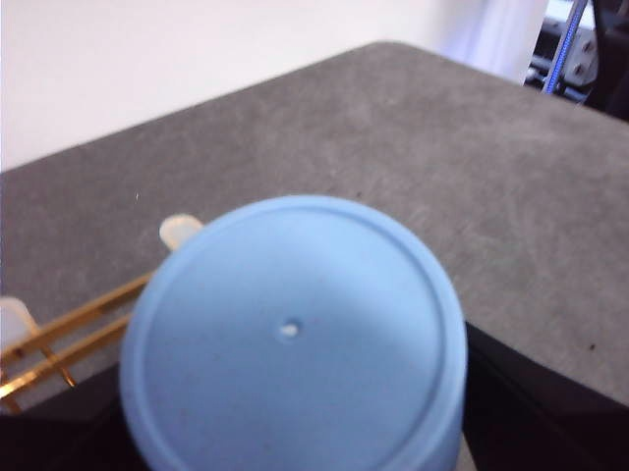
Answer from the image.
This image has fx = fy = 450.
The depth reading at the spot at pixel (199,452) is 6.8cm.
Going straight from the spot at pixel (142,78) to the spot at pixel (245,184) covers 21.0cm.
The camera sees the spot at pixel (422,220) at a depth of 44.4cm.
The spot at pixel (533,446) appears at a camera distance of 8.4cm.
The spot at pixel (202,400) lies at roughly 7.3cm from the camera.
